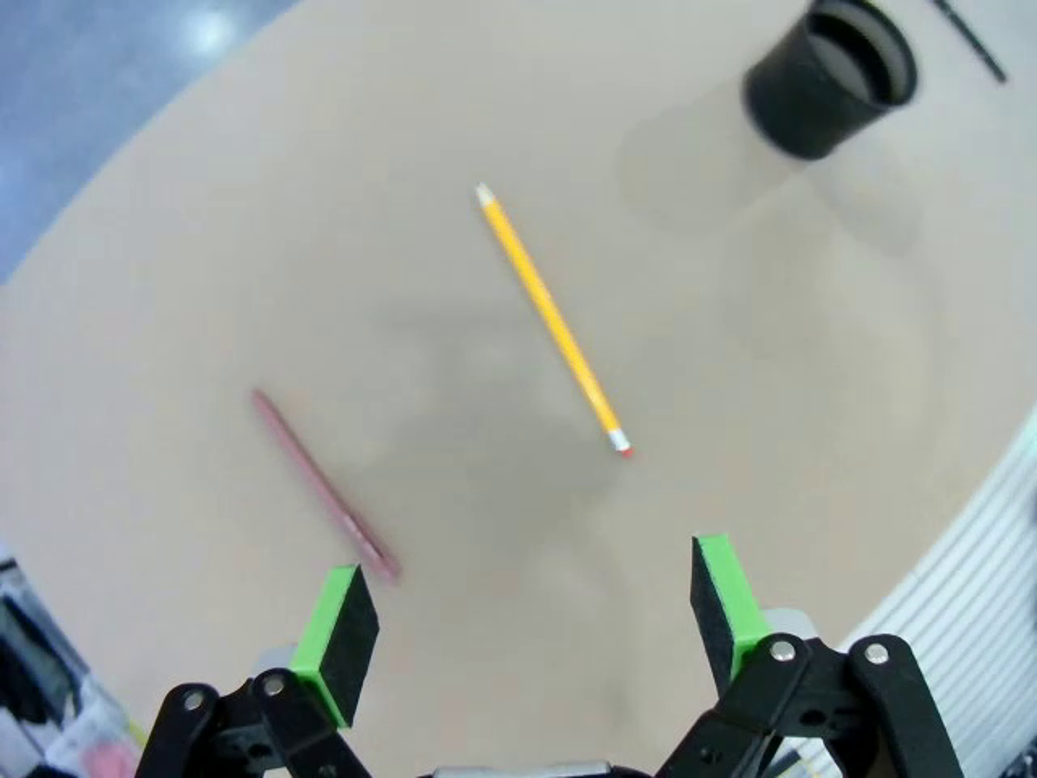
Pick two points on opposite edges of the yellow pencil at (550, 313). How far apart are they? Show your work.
True size ≈ 18.8 cm
Endpoints: (478, 184), (629, 456)
Apparent size = √((629 − 478)² + (456 − 184)²) = 311 px
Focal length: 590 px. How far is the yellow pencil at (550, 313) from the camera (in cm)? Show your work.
Distance = focal length × true size ÷ apparent size = 590 × 18.8 ÷ 311 = 35.7 cm
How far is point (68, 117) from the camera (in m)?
1.216
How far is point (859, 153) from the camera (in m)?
0.355
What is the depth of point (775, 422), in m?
0.355
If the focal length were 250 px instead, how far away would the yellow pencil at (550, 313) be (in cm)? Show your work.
Distance = focal length × true size ÷ apparent size = 250 × 18.8 ÷ 311 = 15.1 cm
